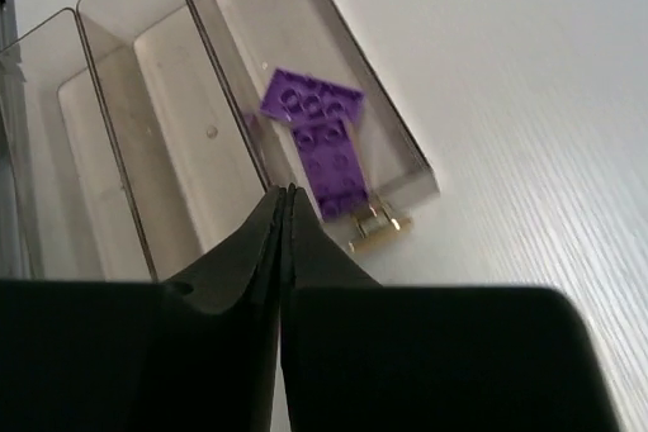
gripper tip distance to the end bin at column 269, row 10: 247 millimeters.
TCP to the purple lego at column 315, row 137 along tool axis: 98 millimeters.
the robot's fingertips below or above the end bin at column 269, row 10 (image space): Below.
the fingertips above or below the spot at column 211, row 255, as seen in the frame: Above.
